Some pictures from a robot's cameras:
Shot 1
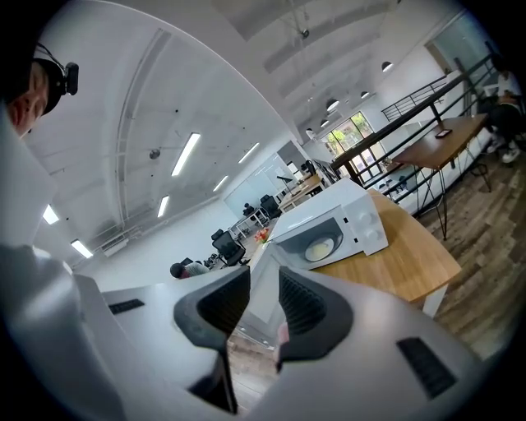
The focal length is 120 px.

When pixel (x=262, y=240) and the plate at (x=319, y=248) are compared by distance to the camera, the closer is the plate at (x=319, y=248).
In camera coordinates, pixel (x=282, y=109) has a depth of 1.827 meters.
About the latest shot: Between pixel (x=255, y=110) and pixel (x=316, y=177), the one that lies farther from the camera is pixel (x=255, y=110).
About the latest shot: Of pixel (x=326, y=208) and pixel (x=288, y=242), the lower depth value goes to pixel (x=326, y=208).
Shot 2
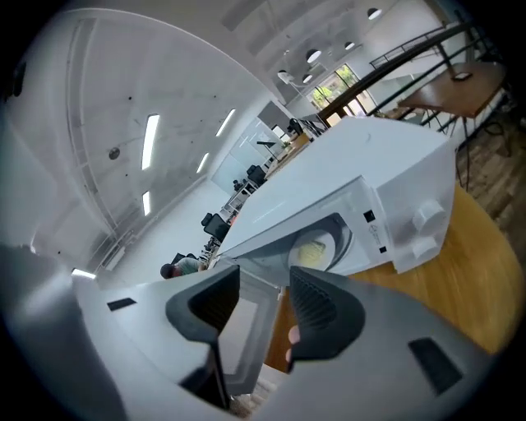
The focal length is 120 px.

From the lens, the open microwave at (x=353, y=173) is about 0.114 meters away.
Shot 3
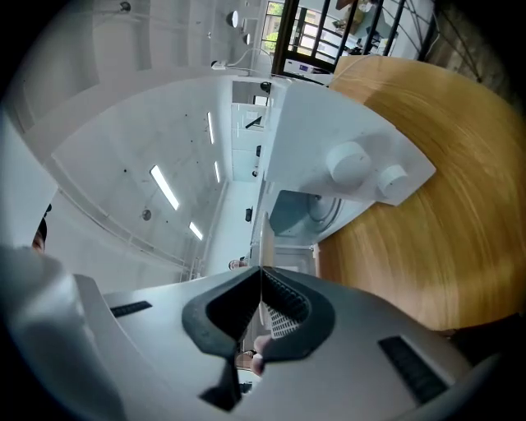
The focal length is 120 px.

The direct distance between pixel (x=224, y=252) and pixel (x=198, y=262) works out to 1.089 meters.
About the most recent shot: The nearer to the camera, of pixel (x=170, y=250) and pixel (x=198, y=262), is pixel (x=170, y=250).
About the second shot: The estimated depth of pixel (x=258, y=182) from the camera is 3.575 meters.
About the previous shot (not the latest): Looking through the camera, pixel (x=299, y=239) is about 0.411 meters away.
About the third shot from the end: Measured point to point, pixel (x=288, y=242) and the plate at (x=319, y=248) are 0.164 meters apart.
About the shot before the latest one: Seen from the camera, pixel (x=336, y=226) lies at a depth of 0.332 meters.
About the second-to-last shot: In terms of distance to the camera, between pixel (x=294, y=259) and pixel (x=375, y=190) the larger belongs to pixel (x=294, y=259).
